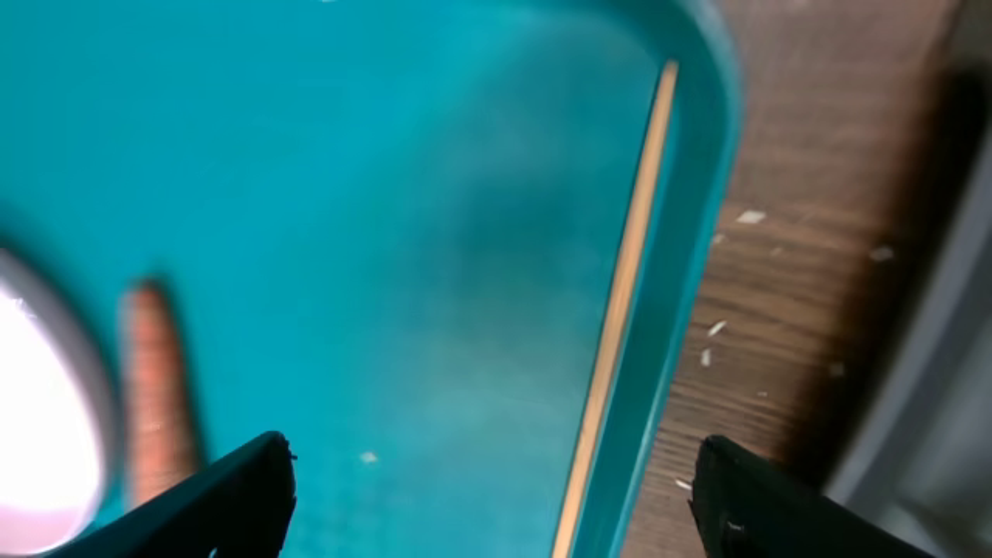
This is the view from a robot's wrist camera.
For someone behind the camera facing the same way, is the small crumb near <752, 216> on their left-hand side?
No

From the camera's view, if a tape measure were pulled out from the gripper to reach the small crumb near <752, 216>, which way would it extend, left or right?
Right

